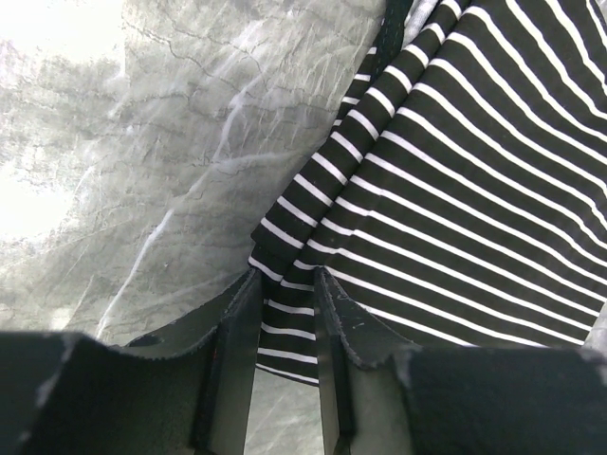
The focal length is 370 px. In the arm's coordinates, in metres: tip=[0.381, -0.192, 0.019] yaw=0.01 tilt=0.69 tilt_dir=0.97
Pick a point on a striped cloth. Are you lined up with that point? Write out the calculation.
Striped cloth: at (450, 201)
Going straight down, the gripper lands at: (287, 273)
Gap right in the picture ≈ 0.071 m
Gap up in the picture ≈ 0.025 m
Picture right, in the arm's axes = (cos(yaw), sin(yaw)) = (cos(0.01), sin(0.01)) = (1.000, 0.010)
Picture up, in the arm's axes = (-sin(yaw), cos(yaw)) = (-0.010, 1.000)
Move = gap right × picture right + gap up × picture up = 0.071 × (1.000, 0.010) + 0.025 × (-0.010, 1.000) = (0.071, 0.026) m
Target = tip + move = (0.381, -0.192) + (0.071, 0.026) = (0.452, -0.166) m
Length of the move = √(0.071² + 0.026²) = 0.076 m
Lined up (within 0.02 m)? 0.076 ≥ 0.02, so no
